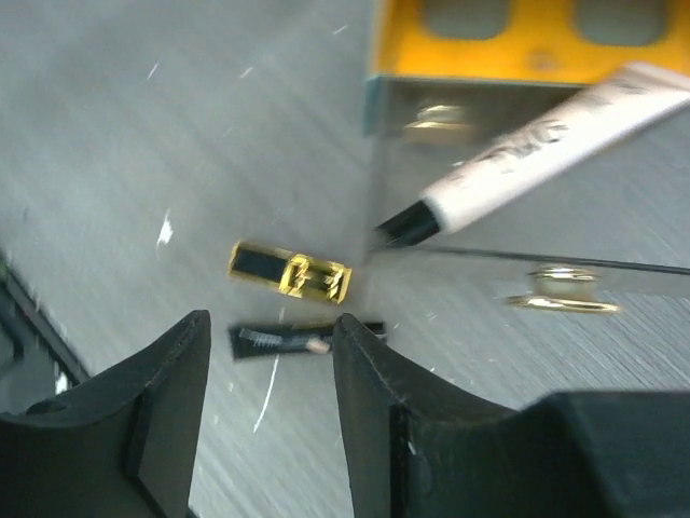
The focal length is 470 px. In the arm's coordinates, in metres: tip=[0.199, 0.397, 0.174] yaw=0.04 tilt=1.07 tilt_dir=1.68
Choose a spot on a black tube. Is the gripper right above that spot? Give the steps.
Black tube: at (280, 341)
Going straight down, the gripper lands at: (300, 338)
Error right in the image ~ -0.012 m
Error up in the image ~ -0.002 m
Image right, in the arm's axes = (cos(yaw), sin(yaw)) = (cos(0.04), sin(0.04)) = (0.999, 0.040)
Image up, in the arm's axes = (-sin(yaw), cos(yaw)) = (-0.040, 0.999)
Move = error right * image right + error up * image up = -0.012 * (0.999, 0.040) + (-0.002) * (-0.040, 0.999) = (-0.012, -0.002) m
Goal = tip + move = (0.199, 0.397) + (-0.012, -0.002) = (0.187, 0.395) m
Distance to move = sqrt((-0.012)**2 + (-0.002)**2) = 0.012 m
Lined up (within 0.02 m)? 0.012 < 0.02, so yes
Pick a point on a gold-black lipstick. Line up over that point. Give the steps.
Gold-black lipstick: at (289, 272)
Going straight down, the gripper lands at: (300, 338)
Error right in the image ~ -0.005 m
Error up in the image ~ 0.040 m
Image right, in the arm's axes = (cos(yaw), sin(yaw)) = (cos(0.04), sin(0.04)) = (0.999, 0.040)
Image up, in the arm's axes = (-sin(yaw), cos(yaw)) = (-0.040, 0.999)
Move = error right * image right + error up * image up = -0.005 * (0.999, 0.040) + 0.040 * (-0.040, 0.999) = (-0.007, 0.040) m
Goal = tip + move = (0.199, 0.397) + (-0.007, 0.040) = (0.192, 0.437) m
Distance to move = sqrt((-0.007)**2 + 0.040**2) = 0.041 m
Already lined up (within 0.02 m)? 0.041 >= 0.02, so no
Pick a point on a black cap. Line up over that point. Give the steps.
Black cap: at (412, 223)
Going straight down, the gripper lands at: (300, 338)
Error right in the image ~ 0.057 m
Error up in the image ~ 0.048 m
Image right, in the arm's axes = (cos(yaw), sin(yaw)) = (cos(0.04), sin(0.04)) = (0.999, 0.040)
Image up, in the arm's axes = (-sin(yaw), cos(yaw)) = (-0.040, 0.999)
Move = error right * image right + error up * image up = 0.057 * (0.999, 0.040) + 0.048 * (-0.040, 0.999) = (0.055, 0.050) m
Goal = tip + move = (0.199, 0.397) + (0.055, 0.050) = (0.254, 0.447) m
Distance to move = sqrt(0.055**2 + 0.050**2) = 0.074 m
Already lined up (within 0.02 m)? 0.074 >= 0.02, so no
